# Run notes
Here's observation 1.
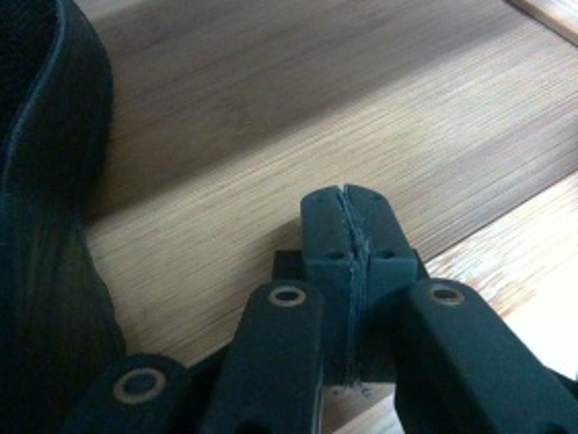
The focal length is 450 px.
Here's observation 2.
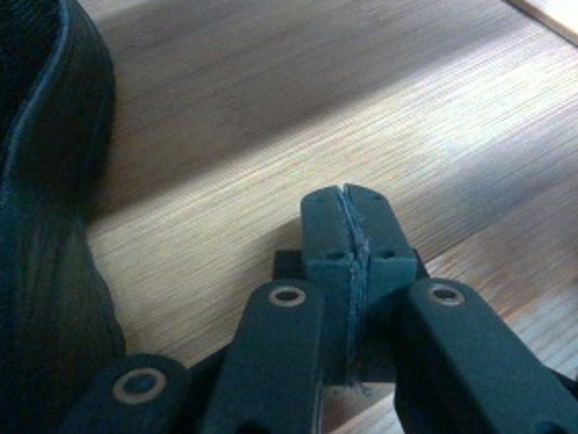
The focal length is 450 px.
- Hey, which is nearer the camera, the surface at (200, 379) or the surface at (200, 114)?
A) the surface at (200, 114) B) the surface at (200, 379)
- B) the surface at (200, 379)
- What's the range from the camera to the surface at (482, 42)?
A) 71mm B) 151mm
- B) 151mm
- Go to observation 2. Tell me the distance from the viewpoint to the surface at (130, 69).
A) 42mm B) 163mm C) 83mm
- B) 163mm
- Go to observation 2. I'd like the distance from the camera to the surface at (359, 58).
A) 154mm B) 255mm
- A) 154mm
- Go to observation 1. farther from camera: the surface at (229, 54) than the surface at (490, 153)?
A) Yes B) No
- A) Yes
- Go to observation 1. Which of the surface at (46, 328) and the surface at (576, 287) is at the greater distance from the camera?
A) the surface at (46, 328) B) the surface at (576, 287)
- B) the surface at (576, 287)
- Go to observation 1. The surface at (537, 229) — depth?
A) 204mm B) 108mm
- B) 108mm
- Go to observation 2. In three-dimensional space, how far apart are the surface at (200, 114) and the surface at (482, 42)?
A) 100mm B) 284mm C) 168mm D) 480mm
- A) 100mm
